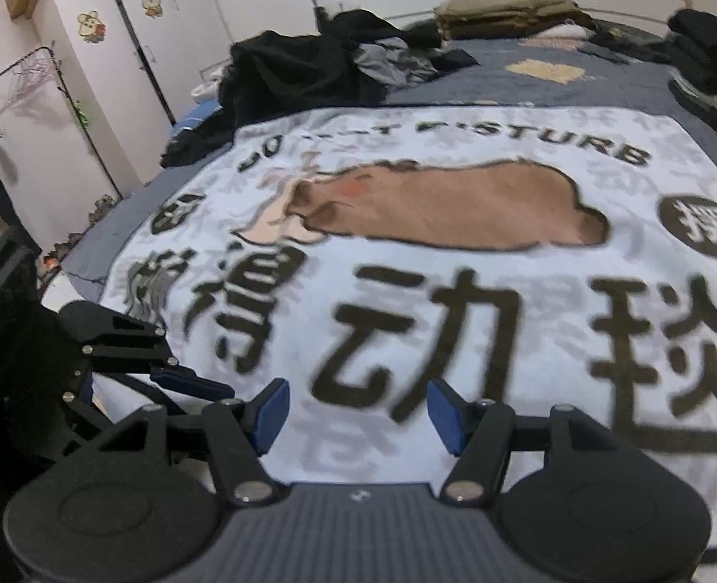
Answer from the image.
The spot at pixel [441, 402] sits 0.11 meters from the camera.
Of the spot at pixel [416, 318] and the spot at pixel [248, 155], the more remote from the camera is the spot at pixel [248, 155].
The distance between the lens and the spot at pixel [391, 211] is 0.36 meters.
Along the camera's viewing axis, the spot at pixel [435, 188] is 0.38 meters out.
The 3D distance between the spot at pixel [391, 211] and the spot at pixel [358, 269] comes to 0.09 meters.
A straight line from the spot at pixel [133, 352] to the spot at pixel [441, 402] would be 0.22 meters long.
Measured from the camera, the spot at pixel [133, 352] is 0.22 meters away.
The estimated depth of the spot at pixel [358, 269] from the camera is 0.31 meters.
